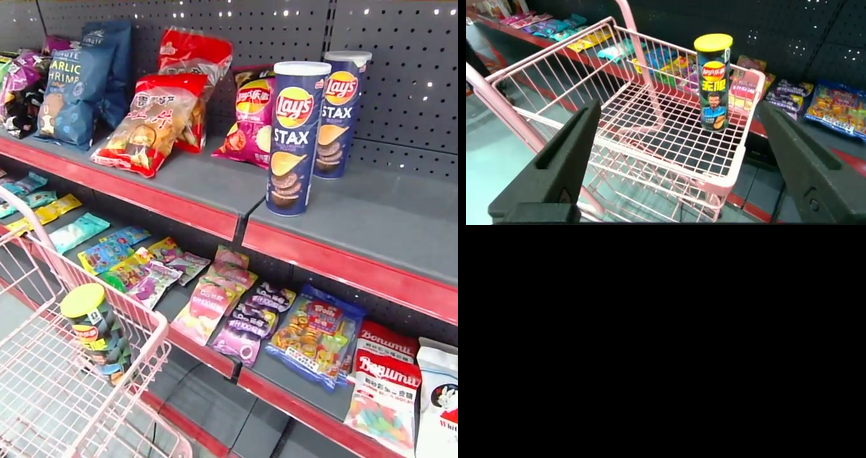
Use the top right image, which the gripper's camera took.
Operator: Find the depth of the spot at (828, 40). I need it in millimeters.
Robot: 663
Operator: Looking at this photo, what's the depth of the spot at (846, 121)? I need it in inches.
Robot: 22.9
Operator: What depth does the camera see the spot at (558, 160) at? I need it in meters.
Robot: 0.081
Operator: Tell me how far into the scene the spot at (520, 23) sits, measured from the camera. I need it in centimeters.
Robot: 128.8
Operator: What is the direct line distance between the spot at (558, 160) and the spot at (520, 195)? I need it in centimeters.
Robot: 1.7
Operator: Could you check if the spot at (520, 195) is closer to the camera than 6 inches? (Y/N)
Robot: Y.
